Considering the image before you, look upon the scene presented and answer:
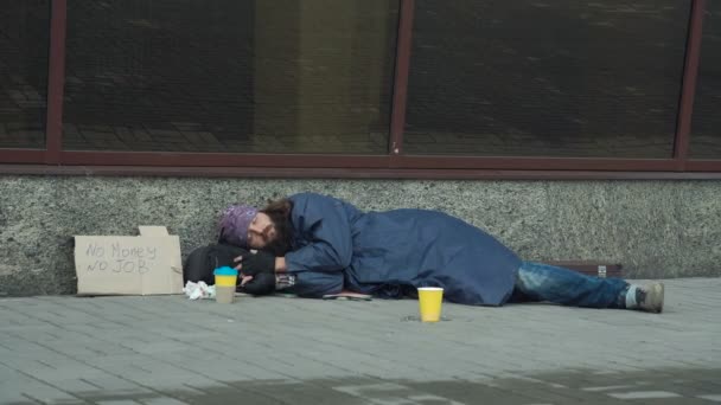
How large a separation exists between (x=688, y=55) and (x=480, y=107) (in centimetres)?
187

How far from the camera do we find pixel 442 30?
950 cm

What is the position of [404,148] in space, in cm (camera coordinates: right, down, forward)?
(31, -38, 941)

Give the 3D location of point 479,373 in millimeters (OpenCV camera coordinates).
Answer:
(530, 762, 6012)

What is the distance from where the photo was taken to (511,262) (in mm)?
8375

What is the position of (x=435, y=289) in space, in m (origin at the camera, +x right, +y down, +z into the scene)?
(0.41, 0.48, 7.43)

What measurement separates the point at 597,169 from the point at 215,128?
3038 millimetres

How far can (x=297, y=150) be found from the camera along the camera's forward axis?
29.7 ft

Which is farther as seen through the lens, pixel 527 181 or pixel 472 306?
pixel 527 181

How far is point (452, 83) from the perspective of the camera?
9.62 metres

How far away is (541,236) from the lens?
9789 millimetres

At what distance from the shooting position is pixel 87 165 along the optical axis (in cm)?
825

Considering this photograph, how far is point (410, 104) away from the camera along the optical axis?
31.1 ft

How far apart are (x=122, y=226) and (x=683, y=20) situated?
4.73 metres

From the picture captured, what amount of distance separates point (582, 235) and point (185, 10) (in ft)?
11.1

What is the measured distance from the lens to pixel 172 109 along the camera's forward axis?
8.59 m

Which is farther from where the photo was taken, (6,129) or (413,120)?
(413,120)

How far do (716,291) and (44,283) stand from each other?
467 centimetres

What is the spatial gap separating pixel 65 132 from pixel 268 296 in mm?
1589

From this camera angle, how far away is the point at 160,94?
8.55m
